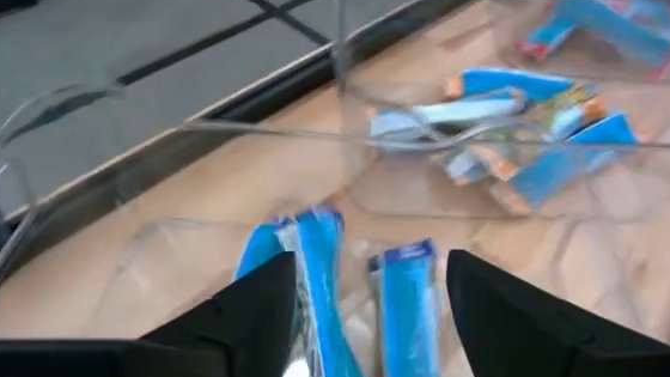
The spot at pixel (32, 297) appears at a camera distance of 229 mm.
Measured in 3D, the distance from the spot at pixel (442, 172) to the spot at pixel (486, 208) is 42 mm.
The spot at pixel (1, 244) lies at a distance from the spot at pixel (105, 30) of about 2049 mm.
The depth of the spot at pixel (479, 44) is 409 mm.
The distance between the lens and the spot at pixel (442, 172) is 294 mm.
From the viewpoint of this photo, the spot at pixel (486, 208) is 276 mm away.
